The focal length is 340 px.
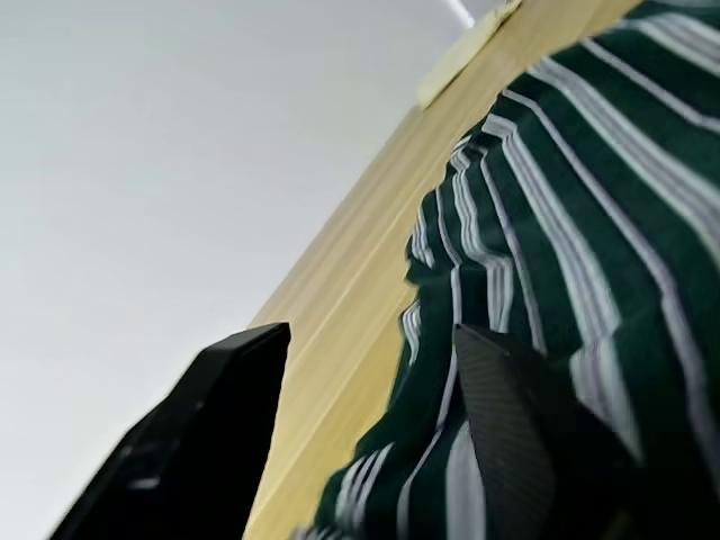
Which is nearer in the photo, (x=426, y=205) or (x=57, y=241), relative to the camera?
(x=426, y=205)

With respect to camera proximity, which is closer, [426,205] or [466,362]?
[466,362]

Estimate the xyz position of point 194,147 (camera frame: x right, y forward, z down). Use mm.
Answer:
(-279, 547, -227)

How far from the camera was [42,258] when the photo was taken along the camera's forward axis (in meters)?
0.50

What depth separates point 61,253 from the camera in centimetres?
50.5

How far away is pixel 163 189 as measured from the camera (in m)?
0.54

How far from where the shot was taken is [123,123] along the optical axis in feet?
1.69

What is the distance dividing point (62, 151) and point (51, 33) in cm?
16.6

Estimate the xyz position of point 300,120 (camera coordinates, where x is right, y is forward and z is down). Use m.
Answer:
(-0.118, 0.603, -0.298)

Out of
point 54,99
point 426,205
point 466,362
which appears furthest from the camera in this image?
point 54,99

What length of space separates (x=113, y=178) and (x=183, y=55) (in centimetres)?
21.9

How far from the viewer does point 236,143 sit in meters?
0.57

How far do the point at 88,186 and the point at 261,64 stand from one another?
0.33 meters

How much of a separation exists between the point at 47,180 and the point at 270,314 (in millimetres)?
372

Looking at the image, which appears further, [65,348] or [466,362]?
[65,348]

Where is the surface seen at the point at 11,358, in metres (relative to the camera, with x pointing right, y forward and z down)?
(-0.523, 0.493, 0.101)

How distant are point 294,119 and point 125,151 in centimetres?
26.7

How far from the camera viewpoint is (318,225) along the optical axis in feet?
2.10

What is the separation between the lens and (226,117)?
0.56m

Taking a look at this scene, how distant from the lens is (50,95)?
481mm

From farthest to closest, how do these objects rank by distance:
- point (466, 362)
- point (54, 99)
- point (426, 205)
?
point (54, 99), point (426, 205), point (466, 362)

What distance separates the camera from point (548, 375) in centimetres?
6.8

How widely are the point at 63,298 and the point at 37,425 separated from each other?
20.0 centimetres
